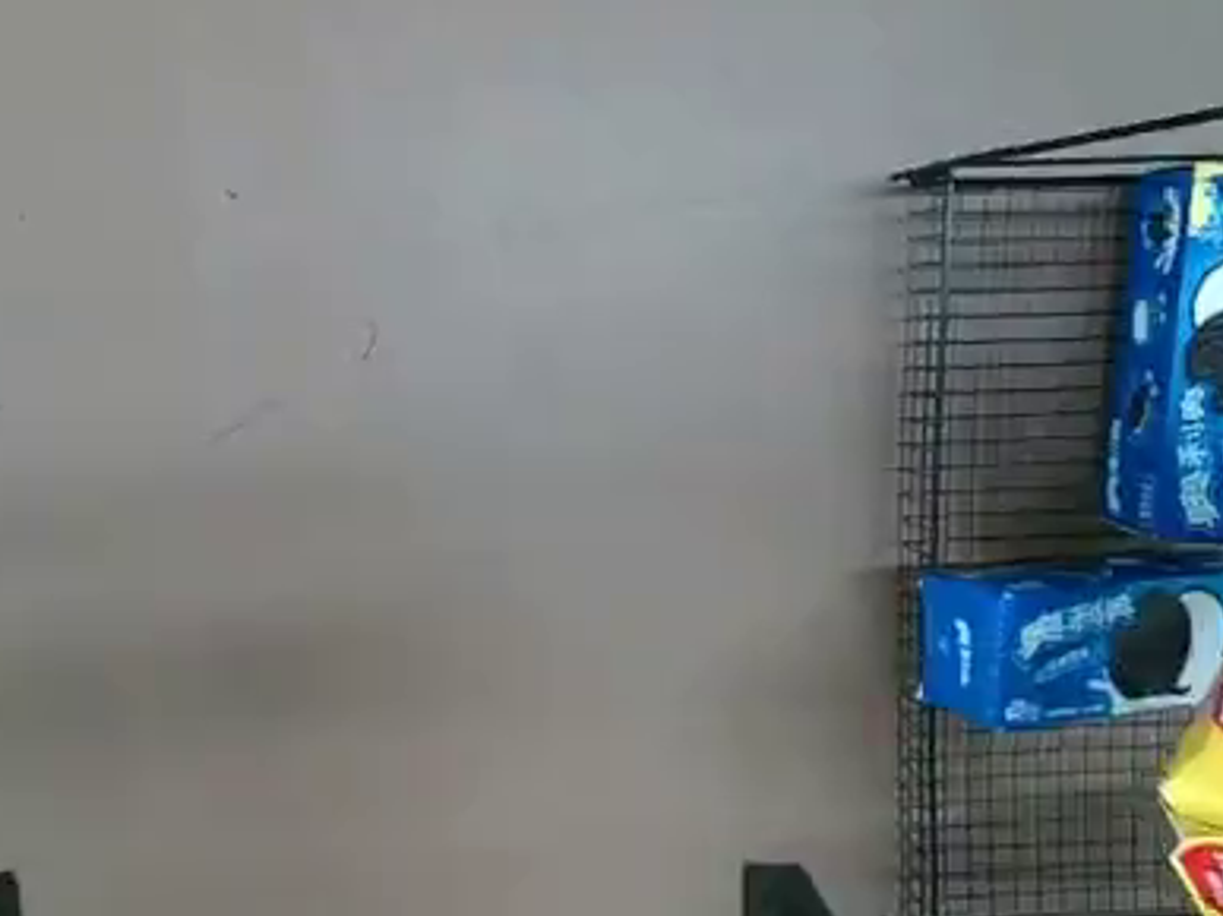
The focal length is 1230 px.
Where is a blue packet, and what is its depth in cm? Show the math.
Location: (1031, 645)
Edge pixels: (1077, 562), (1090, 720)
Size in the image = √((1090 - 1077)² + (720 - 562)²) = 159 px
True size ≈ 6.9 cm
Distance from the camera = focal length · true size / size in the image = 1230 · 6.9 / 159 = 53.4 cm
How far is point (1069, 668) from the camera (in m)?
0.53
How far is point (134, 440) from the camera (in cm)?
61.2
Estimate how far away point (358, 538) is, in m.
0.62
